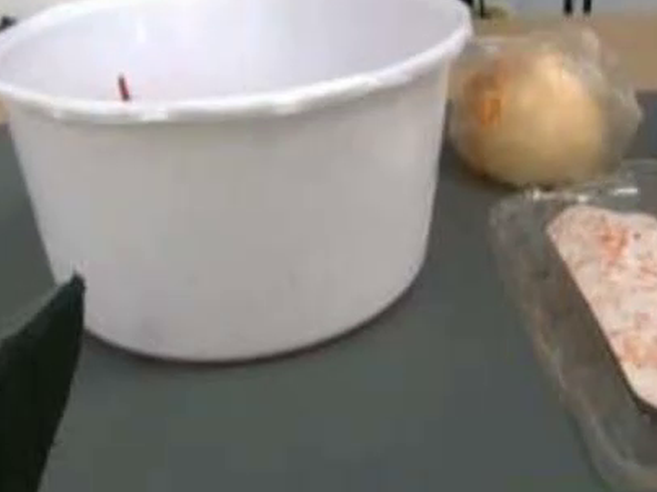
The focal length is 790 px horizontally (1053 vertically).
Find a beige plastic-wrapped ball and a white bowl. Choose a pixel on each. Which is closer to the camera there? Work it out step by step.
Beige plastic-wrapped ball: at (529, 127), depth: about 45.3 cm
White bowl: at (240, 209), depth: about 31.0 cm
Depths: 31.0 < 45.3
Answer: white bowl
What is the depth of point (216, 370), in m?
0.348
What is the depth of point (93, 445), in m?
0.310
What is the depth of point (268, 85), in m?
0.488
